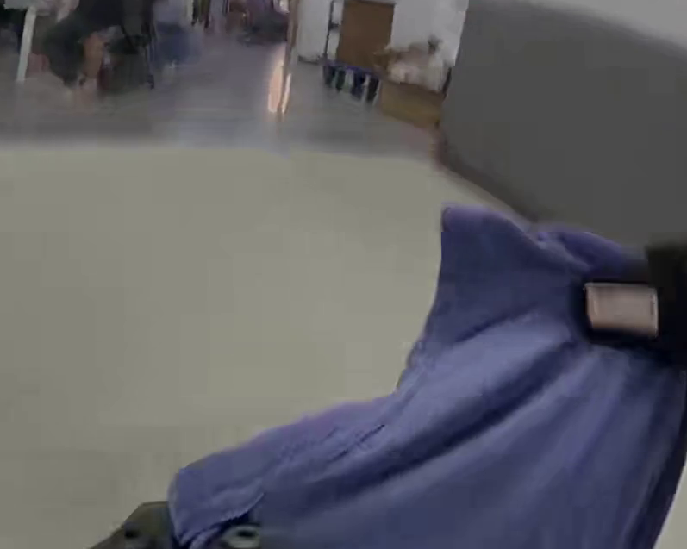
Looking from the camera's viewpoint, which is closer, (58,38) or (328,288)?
(328,288)

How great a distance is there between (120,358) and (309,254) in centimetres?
36.9

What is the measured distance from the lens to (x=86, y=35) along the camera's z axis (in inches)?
115.93

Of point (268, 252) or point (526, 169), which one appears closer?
point (268, 252)

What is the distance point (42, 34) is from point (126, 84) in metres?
0.969

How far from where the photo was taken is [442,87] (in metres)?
4.512

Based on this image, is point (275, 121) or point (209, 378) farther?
point (275, 121)

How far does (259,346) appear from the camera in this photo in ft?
1.802

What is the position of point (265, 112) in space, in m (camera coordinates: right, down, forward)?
(-0.586, -1.335, 3.888)

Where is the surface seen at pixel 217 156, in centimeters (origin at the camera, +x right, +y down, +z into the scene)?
(-27.6, -27.1, 107.1)

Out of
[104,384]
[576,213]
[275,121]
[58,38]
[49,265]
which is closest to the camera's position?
[104,384]

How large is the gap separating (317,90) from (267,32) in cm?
213.1

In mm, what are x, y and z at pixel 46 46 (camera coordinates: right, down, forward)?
(-2018, -1708, 2834)

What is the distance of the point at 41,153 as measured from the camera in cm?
89.0

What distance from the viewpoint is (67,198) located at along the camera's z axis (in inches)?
29.18

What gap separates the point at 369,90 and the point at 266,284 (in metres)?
5.341

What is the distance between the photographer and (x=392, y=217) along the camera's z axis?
3.252 feet

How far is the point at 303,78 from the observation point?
5721 mm

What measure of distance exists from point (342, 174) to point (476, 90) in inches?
18.16

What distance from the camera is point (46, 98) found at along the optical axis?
3.117 m

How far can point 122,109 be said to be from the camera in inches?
125.10

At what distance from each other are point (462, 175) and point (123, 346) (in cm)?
107.6

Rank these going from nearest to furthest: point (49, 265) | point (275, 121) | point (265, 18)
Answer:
point (49, 265) < point (275, 121) < point (265, 18)
